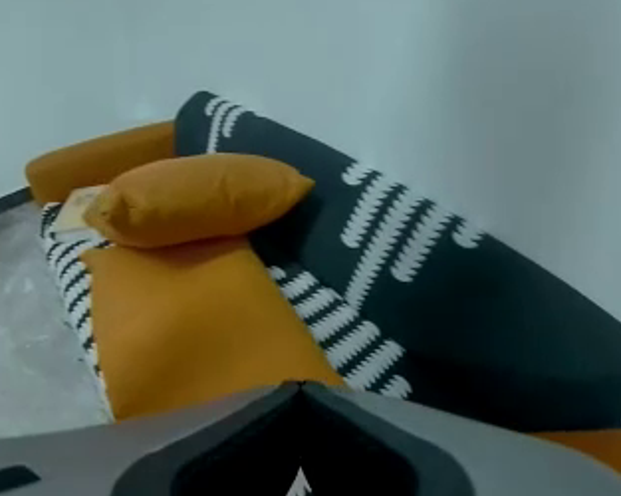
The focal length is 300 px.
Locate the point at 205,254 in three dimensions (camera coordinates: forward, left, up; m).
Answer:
(0.558, 0.203, -0.014)

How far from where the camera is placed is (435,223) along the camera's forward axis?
54.4 centimetres

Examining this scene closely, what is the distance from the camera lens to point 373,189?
0.613m

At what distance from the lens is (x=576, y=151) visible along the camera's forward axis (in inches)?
14.32

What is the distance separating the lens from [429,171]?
1.852 feet

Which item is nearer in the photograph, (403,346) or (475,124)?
(475,124)

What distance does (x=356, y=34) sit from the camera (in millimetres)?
536

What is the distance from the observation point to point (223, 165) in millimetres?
506

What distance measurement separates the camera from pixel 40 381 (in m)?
0.753

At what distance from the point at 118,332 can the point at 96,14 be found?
5.412ft

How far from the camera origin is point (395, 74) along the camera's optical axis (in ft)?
1.711

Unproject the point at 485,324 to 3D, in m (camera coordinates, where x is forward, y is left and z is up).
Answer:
(0.499, -0.318, -0.140)

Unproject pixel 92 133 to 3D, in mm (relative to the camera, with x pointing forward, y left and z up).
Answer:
(1419, 1250, 650)

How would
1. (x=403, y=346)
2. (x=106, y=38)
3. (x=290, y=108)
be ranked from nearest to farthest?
(x=403, y=346) → (x=290, y=108) → (x=106, y=38)

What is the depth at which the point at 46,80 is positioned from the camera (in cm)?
109.9

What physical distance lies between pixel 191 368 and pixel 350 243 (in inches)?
16.08

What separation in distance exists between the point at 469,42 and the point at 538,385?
23.80 inches

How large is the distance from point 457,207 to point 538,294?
21.9 centimetres

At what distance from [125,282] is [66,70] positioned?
1493 millimetres

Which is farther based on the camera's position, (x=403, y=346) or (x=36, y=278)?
(x=36, y=278)

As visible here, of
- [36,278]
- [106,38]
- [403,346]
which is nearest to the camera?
[403,346]

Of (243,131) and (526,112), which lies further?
(243,131)

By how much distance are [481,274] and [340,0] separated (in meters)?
0.617
